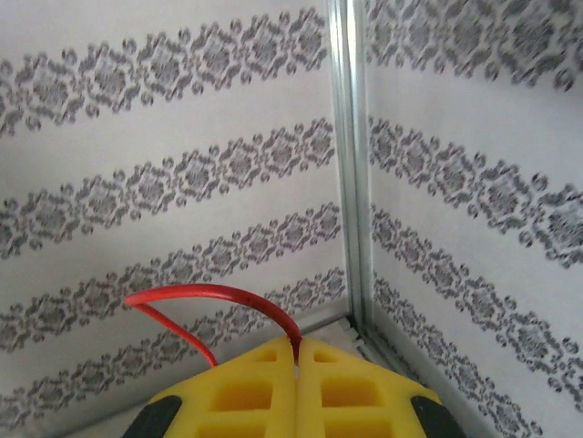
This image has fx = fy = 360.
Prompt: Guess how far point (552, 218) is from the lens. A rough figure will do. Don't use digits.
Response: Two hundred eighty-four millimetres

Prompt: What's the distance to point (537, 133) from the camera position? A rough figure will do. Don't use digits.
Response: Two hundred seventy-three millimetres

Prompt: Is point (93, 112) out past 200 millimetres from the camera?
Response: Yes

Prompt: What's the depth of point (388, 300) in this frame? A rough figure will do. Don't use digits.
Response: Six hundred millimetres

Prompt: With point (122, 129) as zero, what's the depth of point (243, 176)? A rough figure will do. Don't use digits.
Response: Eighty-three millimetres

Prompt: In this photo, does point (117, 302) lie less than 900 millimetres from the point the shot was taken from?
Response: Yes

